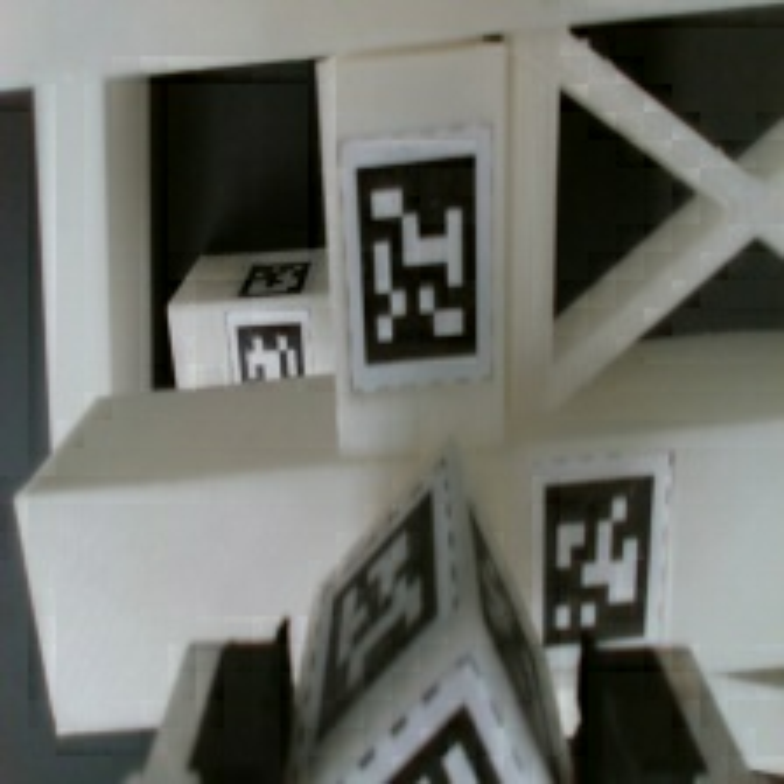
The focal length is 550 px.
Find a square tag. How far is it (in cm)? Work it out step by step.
Location: (418, 225)
Endpoints: (348, 260), (488, 260)
Size in pixels = 488 - 348 = 140 px
True size ≈ 2.4 cm
Depth = focal length × true size / size in pixels = 550 × 2.4 / 140 = 9.4 cm
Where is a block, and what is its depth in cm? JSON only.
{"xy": [246, 316], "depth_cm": 16.0}
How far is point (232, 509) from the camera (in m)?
0.100
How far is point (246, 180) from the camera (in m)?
0.185
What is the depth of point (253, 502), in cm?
10.0
